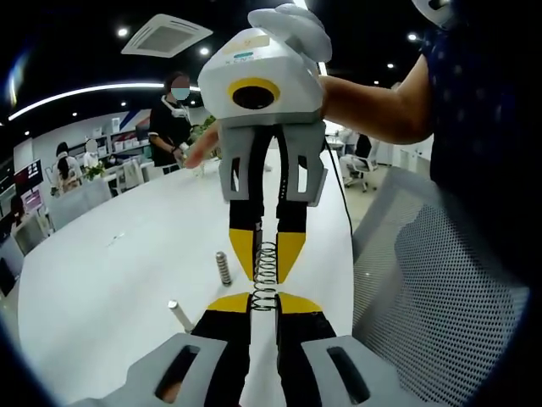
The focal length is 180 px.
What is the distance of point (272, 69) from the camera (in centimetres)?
6.7

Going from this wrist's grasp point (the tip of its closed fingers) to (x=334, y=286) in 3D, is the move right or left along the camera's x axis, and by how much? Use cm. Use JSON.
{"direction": "right", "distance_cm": 9.2}

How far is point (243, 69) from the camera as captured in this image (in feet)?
0.221

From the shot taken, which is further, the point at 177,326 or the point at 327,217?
the point at 327,217

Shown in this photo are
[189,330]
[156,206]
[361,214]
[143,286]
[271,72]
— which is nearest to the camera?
[271,72]

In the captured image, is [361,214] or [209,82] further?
[361,214]

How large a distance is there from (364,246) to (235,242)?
27.2cm

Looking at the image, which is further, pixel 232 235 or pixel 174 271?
pixel 174 271

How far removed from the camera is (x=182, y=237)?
375 mm

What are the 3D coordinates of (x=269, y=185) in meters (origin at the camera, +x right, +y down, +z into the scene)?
(0.003, -0.096, 0.701)

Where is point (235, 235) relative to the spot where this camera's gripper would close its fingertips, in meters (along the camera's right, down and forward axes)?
(-0.029, -0.039, 0.020)

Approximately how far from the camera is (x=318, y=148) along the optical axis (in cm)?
12.3

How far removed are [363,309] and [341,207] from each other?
1.025ft

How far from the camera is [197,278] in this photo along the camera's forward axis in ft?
0.855

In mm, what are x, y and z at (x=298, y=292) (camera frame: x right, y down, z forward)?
(41, 117, 231)

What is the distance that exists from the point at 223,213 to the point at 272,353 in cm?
38.9

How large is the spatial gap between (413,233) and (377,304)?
0.111 m

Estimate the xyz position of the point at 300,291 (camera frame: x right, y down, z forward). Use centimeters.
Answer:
(4.4, 11.5, 23.3)

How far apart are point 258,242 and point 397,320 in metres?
0.185

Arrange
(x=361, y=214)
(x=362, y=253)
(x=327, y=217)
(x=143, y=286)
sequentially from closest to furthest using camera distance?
1. (x=143, y=286)
2. (x=362, y=253)
3. (x=327, y=217)
4. (x=361, y=214)

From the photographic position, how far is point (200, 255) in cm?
31.7

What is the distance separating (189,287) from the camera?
24.3 centimetres

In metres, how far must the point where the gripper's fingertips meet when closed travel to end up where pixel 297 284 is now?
0.145

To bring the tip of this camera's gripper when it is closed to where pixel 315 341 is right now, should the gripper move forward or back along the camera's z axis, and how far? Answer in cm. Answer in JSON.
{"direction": "back", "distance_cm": 6.1}

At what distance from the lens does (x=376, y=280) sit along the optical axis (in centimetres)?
22.7

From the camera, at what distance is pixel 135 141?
125.64 inches

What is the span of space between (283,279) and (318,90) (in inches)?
5.29
